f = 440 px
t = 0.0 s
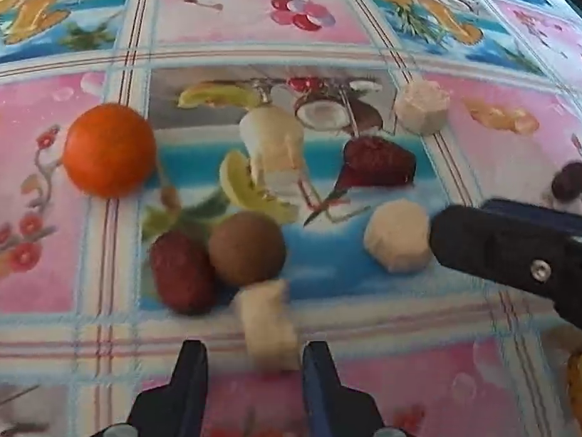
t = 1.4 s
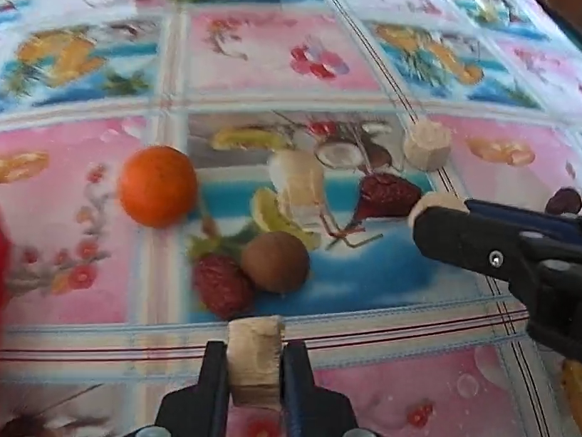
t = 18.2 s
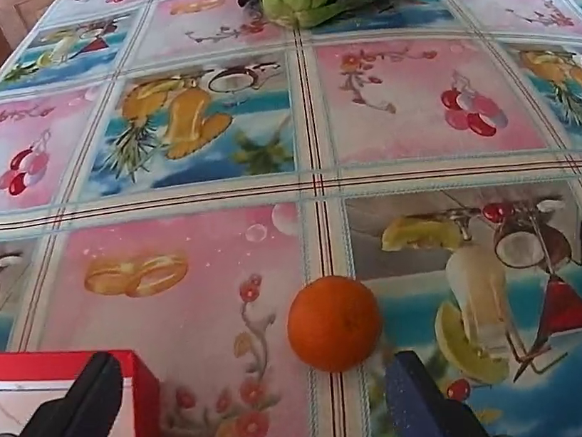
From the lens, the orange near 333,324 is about 13.9 cm away.
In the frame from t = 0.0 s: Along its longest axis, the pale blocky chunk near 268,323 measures 2.5 cm.
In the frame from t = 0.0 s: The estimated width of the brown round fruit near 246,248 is 2.3 cm.
